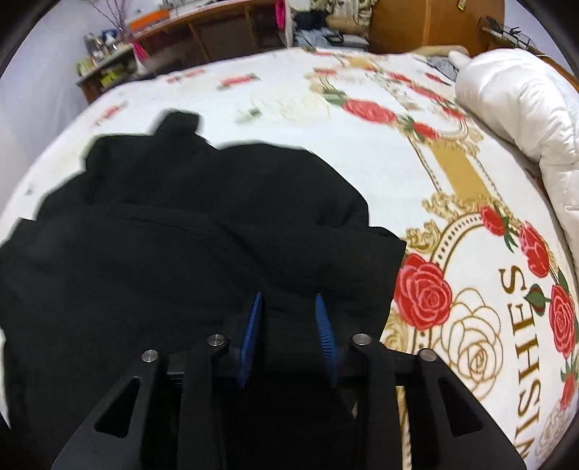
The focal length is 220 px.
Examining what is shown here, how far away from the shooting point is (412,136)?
0.888ft

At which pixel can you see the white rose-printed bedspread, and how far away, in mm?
(362, 173), 225 mm

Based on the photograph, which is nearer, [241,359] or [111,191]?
[241,359]

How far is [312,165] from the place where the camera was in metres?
0.177

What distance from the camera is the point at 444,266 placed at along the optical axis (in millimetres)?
164

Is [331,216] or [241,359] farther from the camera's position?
[331,216]

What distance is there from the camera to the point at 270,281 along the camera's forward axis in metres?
0.142

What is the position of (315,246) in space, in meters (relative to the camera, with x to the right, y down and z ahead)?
(0.018, 0.002, 0.144)

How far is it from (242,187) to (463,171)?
0.980 ft

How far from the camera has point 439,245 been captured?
176 mm

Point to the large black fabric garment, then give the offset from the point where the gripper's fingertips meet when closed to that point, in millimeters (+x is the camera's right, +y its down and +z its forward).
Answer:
(188,231), offset (-76, -45, 28)

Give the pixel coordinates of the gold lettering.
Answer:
[521, 347]

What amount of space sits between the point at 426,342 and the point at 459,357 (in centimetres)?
3.8

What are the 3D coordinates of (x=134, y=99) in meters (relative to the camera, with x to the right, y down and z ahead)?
(-0.538, -0.500, 0.517)

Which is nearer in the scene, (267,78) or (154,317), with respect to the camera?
(154,317)

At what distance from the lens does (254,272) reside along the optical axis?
0.143m

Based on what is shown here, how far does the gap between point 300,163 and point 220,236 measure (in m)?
0.088

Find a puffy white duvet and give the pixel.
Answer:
[521,90]

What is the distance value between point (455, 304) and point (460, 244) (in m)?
0.067

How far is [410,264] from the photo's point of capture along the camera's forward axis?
6.58 inches

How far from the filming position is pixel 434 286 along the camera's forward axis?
0.509ft
